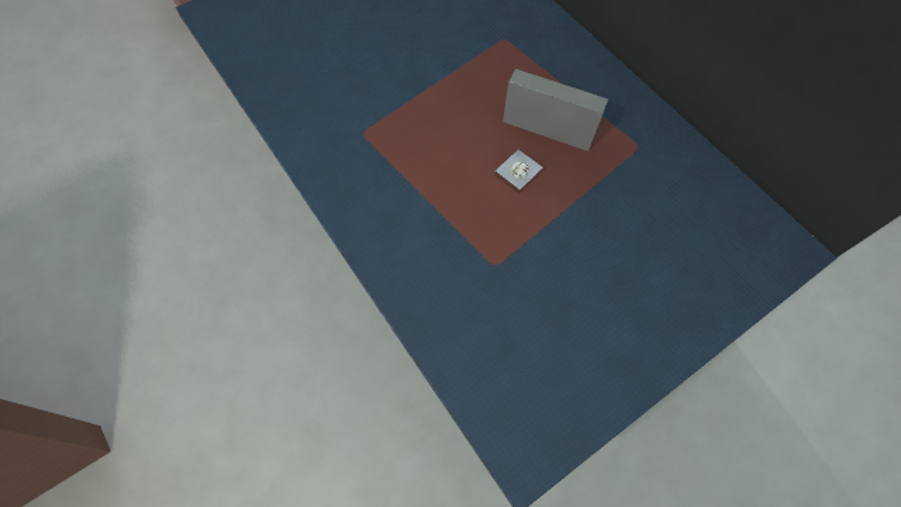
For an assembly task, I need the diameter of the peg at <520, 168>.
3 cm
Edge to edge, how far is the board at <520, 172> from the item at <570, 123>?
6 cm
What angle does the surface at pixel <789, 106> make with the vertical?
0°
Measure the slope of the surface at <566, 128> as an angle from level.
90°
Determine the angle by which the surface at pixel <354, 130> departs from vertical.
90°
